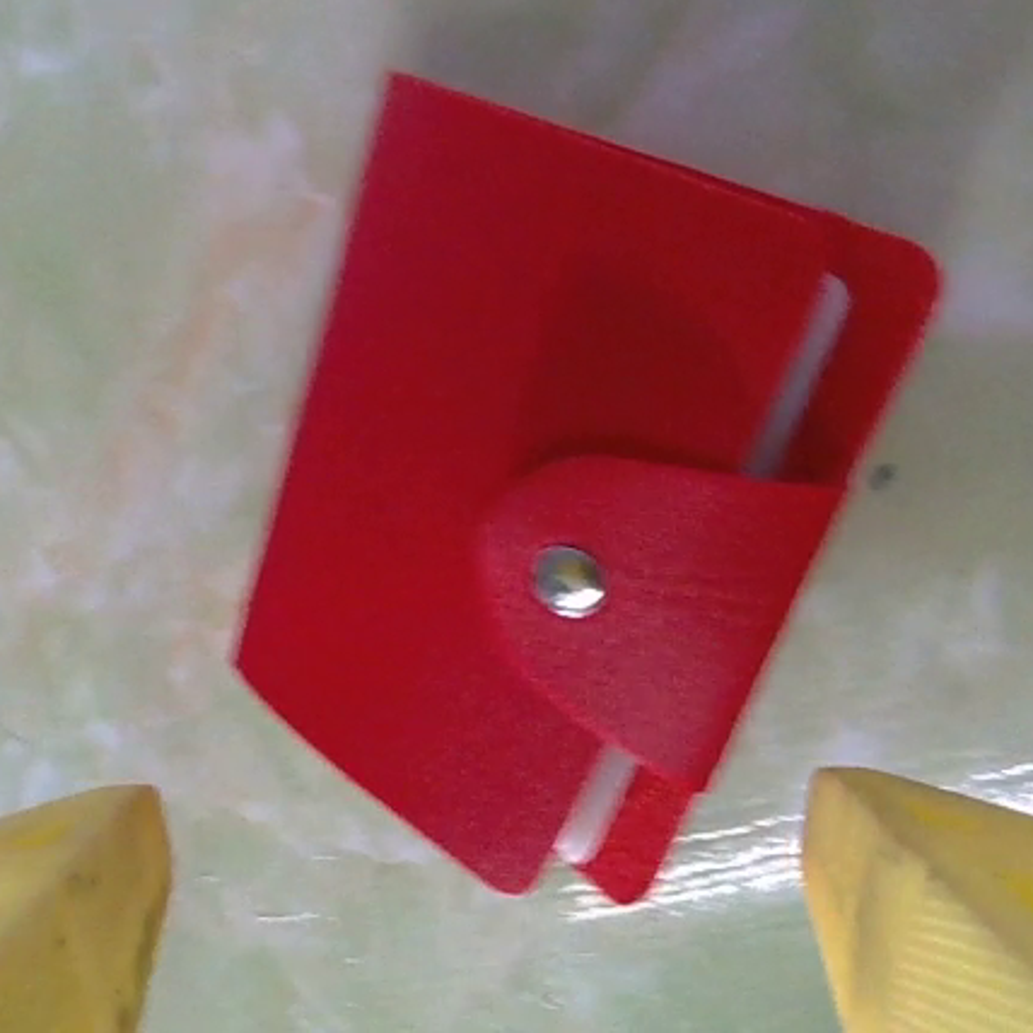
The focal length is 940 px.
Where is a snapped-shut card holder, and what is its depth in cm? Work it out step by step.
Position in the image: (486, 602)
Opposite edges: (446, 853), (671, 162)
Apparent size = sqrt((671 - 446)**2 + (853 - 162)**2) = 727 px
Actual size ~ 10.8 cm
Depth = focal length * actual size / apparent size = 940 * 10.8 / 727 = 14.0 cm
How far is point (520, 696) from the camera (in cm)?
13.6
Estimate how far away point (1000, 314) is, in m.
0.116
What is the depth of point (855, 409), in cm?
11.5
